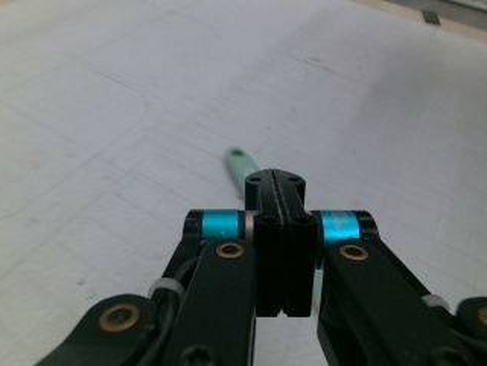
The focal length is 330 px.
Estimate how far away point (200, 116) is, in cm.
24.3
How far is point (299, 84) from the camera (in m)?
0.285
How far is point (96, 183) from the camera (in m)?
0.193
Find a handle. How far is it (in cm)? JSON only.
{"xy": [238, 162], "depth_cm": 20.9}
